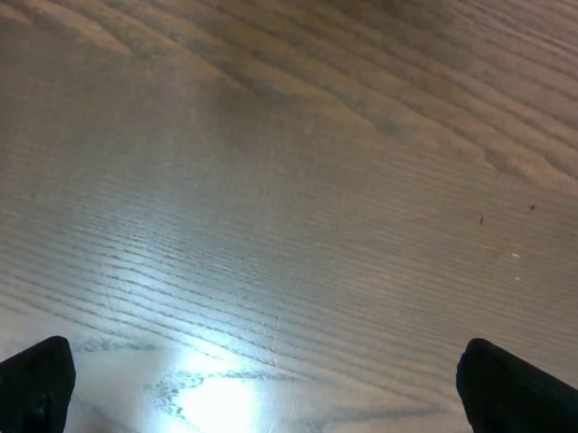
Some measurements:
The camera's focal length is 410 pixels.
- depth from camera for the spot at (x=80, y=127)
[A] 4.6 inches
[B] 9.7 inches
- B
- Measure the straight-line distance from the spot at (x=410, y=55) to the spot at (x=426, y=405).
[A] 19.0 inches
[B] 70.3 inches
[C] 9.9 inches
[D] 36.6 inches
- C
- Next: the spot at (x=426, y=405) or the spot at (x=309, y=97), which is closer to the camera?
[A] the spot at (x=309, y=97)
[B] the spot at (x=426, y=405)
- A
